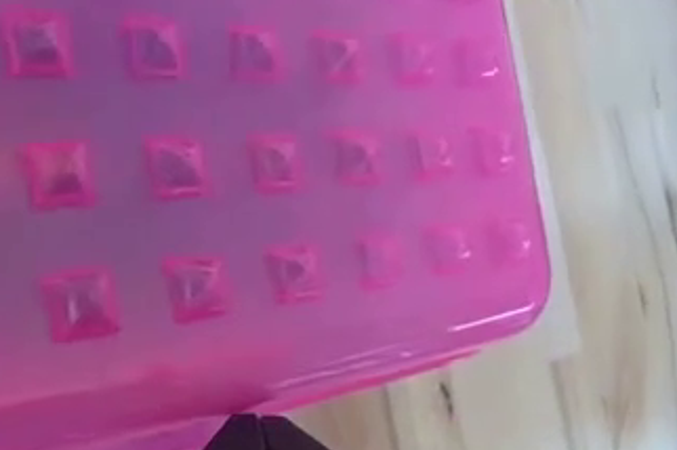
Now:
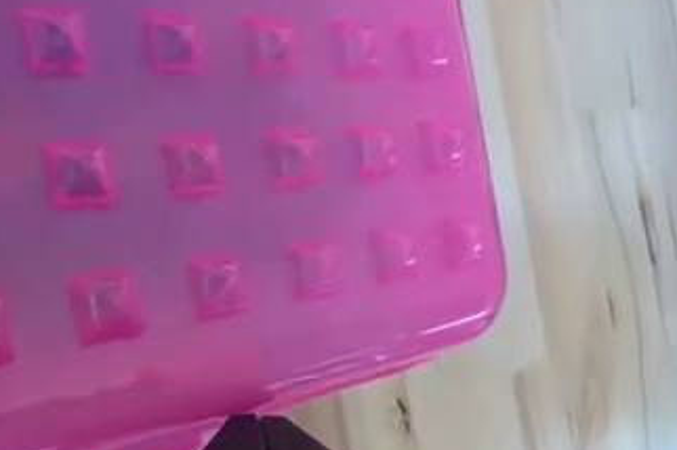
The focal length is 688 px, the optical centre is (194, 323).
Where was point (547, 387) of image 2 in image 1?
[583, 379]
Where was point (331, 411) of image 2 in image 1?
[378, 401]
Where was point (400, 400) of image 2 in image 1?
[445, 388]
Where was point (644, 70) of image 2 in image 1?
[666, 69]
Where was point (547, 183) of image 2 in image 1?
[577, 180]
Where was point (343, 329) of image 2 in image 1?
[407, 313]
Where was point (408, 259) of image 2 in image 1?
[464, 247]
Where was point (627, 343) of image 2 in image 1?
[658, 336]
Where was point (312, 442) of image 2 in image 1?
on the gripper
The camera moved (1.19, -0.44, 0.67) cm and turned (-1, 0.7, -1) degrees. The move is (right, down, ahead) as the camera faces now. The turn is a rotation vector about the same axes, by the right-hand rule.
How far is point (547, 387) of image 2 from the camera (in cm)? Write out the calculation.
Match in image 1: (583, 379)
Lens distortion: small
Without the rotation = (583, 379) rotated by (1, -0.7, 1) degrees = (571, 373)
Shift in x = 571 − 547 = 24 px
Pixels from centre = 571 − 194 = 377 px
Depth = (focal length × move right − pixels from centre × move ahead) / shift = (688 × 1.19 − 377 × 0.67) / 24 = (818.72 − 252.59) / 24 = 566.13 / 24 = 23.6 cm
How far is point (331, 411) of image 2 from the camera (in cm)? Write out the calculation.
Match in image 1: (378, 401)
Lens distortion: small
Without the rotation = (378, 401) rotated by (1, -0.7, 1) degrees = (367, 392)
Shift in x = 367 − 331 = 36 px
Pixels from centre = 367 − 194 = 173 px
Depth = (focal length × move right − pixels from centre × move ahead) / shift = (688 × 1.19 − 173 × 0.67) / 36 = (818.72 − 115.91) / 36 = 702.81 / 36 = 19.5 cm
